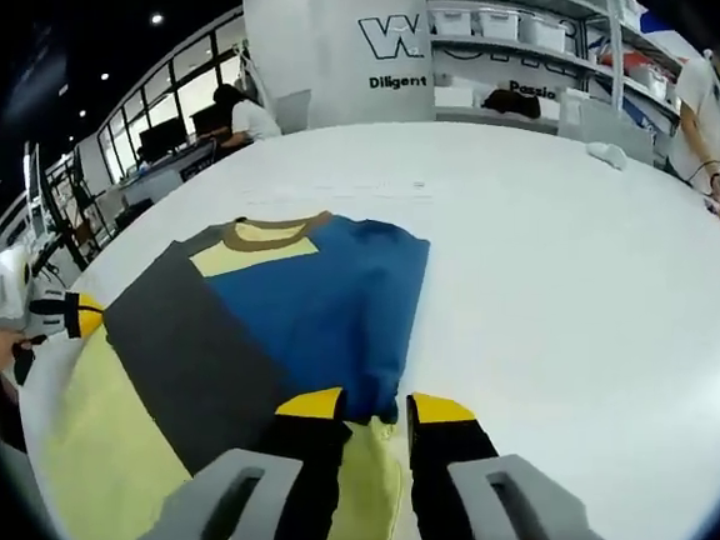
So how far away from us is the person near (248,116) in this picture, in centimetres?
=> 157.4 cm
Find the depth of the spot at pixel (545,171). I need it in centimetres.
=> 34.2 cm
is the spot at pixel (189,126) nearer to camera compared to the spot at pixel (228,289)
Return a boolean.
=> false
